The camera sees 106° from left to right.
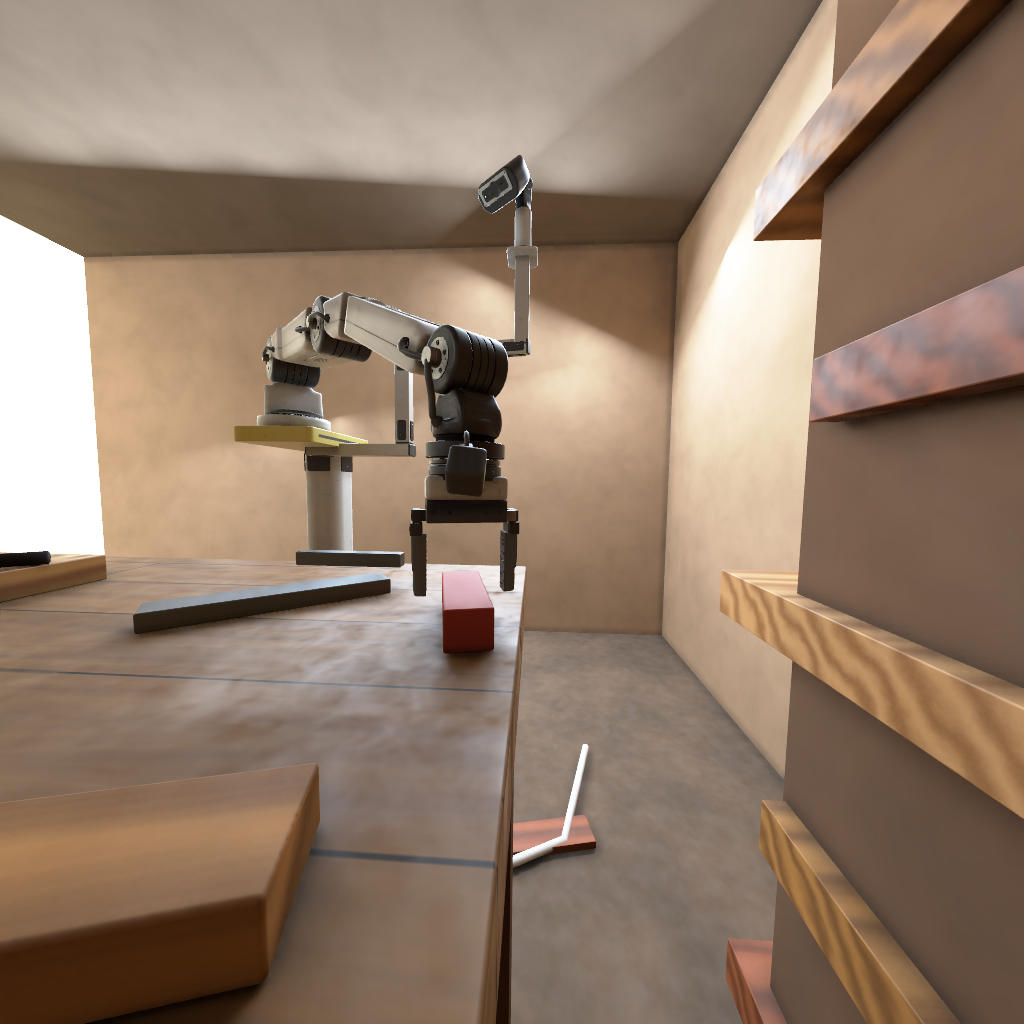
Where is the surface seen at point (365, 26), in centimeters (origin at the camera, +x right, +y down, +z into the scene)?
(-44.1, -146.3, 114.4)

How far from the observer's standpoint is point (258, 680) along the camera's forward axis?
9.91 inches

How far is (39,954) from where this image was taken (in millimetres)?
88

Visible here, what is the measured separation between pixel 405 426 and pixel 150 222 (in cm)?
248.5

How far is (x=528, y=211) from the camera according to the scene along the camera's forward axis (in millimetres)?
737

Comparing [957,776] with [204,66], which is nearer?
[957,776]

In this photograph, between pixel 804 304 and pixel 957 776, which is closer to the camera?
pixel 957 776

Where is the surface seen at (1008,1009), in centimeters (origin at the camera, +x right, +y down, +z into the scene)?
(35.0, 35.1, 26.8)

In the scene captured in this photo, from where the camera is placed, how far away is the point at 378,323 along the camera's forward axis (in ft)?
1.268

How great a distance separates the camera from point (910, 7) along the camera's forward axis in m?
0.319

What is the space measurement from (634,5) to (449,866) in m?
1.877

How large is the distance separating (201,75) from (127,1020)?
221.9 centimetres

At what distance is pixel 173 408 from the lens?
2.390 meters

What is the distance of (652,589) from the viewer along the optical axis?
2.296 m

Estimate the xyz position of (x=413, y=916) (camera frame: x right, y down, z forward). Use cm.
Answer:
(-3.0, 12.3, 11.6)

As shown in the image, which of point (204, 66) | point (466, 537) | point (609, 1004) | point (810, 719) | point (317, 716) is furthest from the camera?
point (466, 537)

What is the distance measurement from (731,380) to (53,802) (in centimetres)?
186.3

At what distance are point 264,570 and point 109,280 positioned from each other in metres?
3.173

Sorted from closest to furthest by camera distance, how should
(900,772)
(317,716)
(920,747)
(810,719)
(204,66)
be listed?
1. (317,716)
2. (920,747)
3. (900,772)
4. (810,719)
5. (204,66)

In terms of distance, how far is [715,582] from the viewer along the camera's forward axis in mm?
1645

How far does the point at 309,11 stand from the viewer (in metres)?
1.109

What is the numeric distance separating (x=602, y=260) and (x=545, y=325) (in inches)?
18.82
